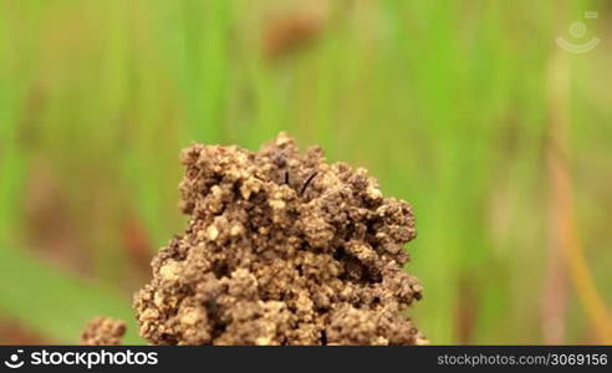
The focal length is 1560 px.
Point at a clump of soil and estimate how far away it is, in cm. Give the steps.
Location: (281, 255)
Endpoints: (154, 257), (406, 255)
Apparent size = sqrt((406 - 154)**2 + (257 - 255)**2) = 252 px
Real size ~ 4.5 cm
Distance from the camera = focal length * real size / apparent size = 1560 * 4.5 / 252 = 27.9 cm
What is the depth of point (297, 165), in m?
0.294
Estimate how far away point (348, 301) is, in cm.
28.1
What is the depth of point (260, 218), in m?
0.279
